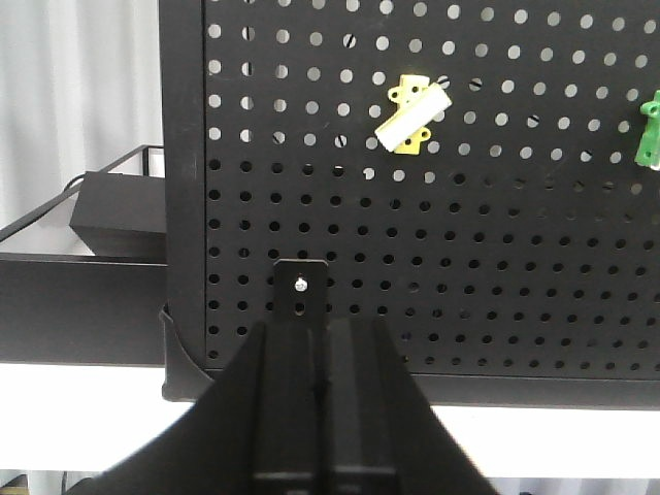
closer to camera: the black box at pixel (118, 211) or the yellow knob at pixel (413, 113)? The yellow knob
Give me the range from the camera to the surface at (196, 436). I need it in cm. 7.1 cm
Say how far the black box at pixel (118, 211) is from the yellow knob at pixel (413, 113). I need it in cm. 19.2 cm
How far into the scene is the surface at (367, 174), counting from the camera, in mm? 267 mm
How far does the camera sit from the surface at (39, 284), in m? 0.308 m
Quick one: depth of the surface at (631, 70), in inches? 9.8 in
